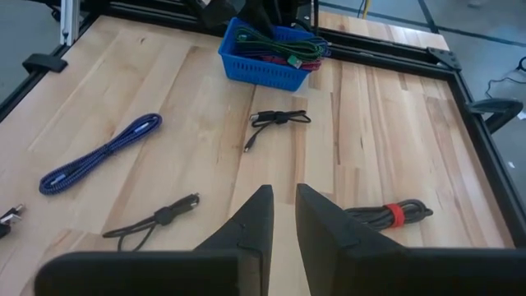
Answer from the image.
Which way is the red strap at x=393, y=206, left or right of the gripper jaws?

right

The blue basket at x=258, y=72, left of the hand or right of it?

left

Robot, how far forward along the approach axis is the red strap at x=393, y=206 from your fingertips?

198 millimetres

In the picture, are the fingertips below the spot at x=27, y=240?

no

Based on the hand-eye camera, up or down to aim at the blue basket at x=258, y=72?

up

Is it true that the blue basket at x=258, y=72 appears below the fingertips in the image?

no

